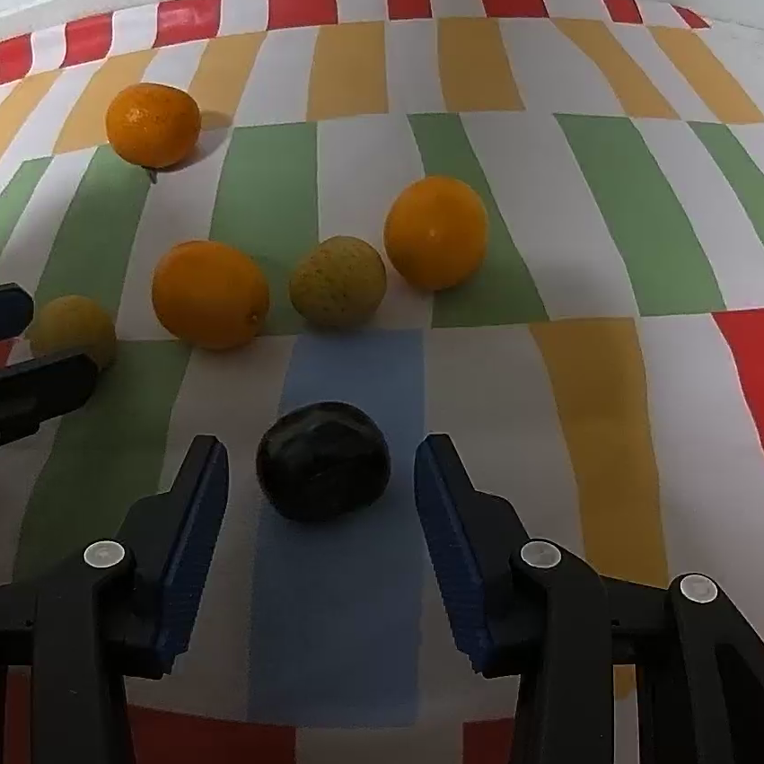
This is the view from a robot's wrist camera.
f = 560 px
Is the breadth of the dark fruit at (324, 462) smaller than 6.1cm? Yes or no?

yes

The orange at (210, 293) and the dark fruit at (324, 462): which one is nearer to the camera?

The dark fruit is closer.

